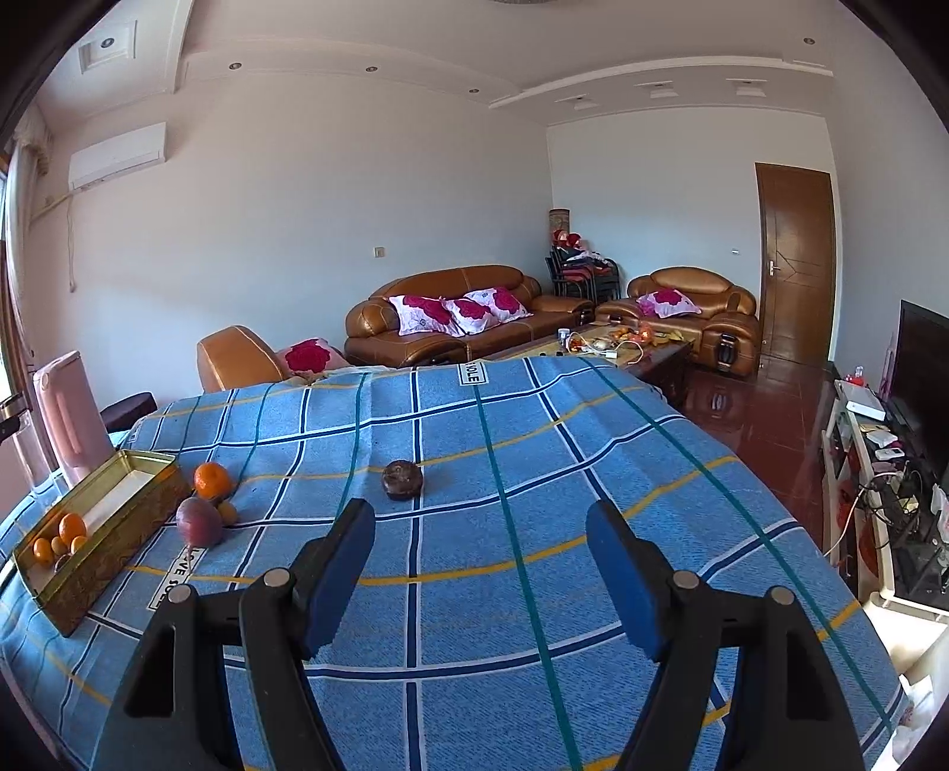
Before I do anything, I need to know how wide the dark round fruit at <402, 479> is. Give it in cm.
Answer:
Probably around 4.1 cm.
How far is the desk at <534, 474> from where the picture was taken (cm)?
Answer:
Depth: 32.8 cm.
